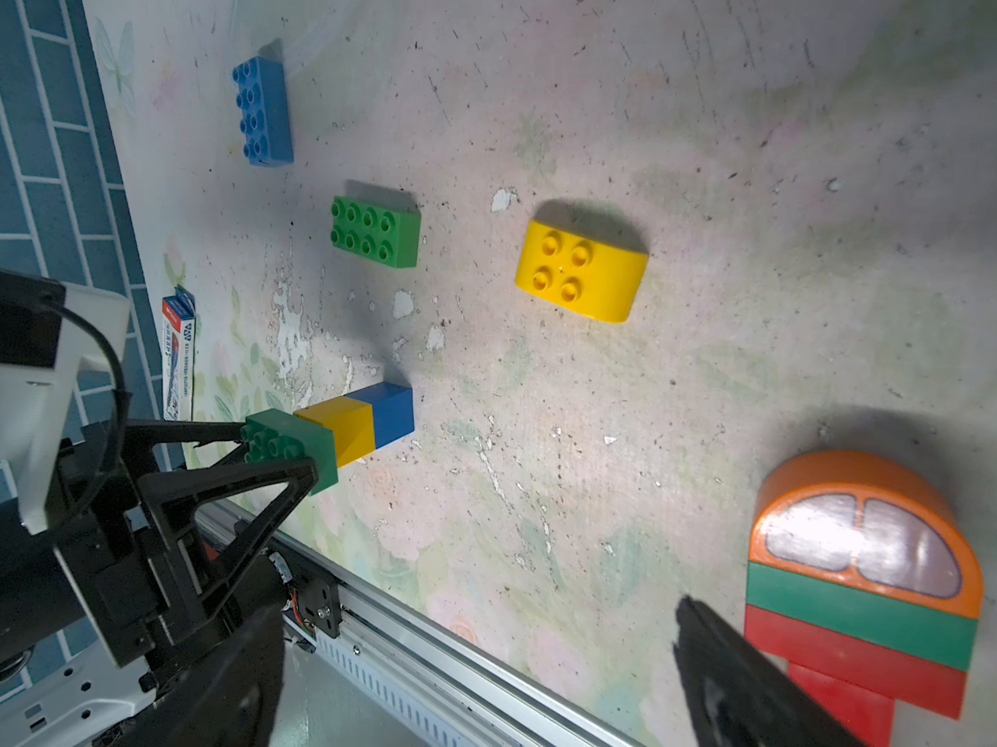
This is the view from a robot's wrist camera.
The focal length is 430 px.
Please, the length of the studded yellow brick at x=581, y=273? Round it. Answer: 6cm
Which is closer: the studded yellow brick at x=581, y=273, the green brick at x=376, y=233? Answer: the studded yellow brick
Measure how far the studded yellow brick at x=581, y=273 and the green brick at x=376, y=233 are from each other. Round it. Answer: 14cm
